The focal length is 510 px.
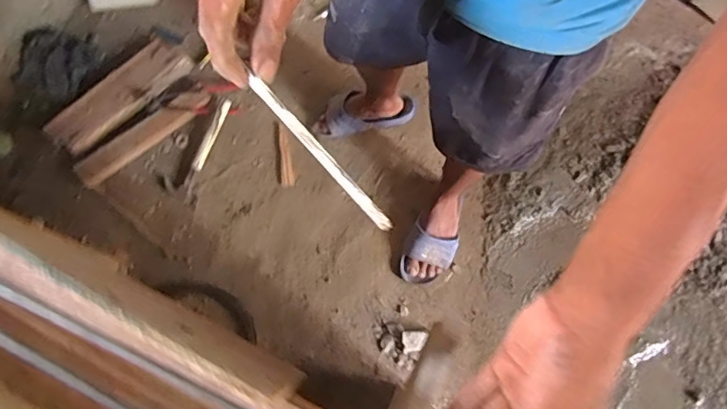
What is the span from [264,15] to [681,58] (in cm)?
141.2

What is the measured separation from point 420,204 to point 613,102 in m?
0.57

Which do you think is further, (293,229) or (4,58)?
(4,58)

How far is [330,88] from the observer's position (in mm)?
1353

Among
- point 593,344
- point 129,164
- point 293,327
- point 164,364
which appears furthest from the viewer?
point 129,164

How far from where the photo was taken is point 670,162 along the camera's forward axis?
314 millimetres

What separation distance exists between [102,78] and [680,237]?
1.47 meters

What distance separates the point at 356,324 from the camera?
1.22m

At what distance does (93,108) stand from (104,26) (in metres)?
0.28

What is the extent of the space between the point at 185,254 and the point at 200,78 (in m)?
0.48

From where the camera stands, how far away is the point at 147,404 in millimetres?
339

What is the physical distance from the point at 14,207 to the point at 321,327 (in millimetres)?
868

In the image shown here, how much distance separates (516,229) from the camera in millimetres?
1269

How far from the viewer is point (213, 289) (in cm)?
126.6

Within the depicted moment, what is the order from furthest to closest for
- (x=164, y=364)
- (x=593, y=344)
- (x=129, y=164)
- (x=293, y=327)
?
1. (x=129, y=164)
2. (x=293, y=327)
3. (x=164, y=364)
4. (x=593, y=344)

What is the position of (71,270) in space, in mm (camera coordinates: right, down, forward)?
(-728, 164, 1276)

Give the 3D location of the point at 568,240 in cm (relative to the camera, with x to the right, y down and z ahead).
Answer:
(50.0, 8.7, 124.7)

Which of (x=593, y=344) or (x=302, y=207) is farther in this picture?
(x=302, y=207)

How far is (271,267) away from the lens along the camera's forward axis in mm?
1282

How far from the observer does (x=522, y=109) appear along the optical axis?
0.61 m

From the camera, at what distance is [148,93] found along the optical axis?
1.38 metres

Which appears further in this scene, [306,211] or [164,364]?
[306,211]

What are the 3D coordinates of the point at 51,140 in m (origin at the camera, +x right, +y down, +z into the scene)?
(-0.850, -0.175, 1.391)
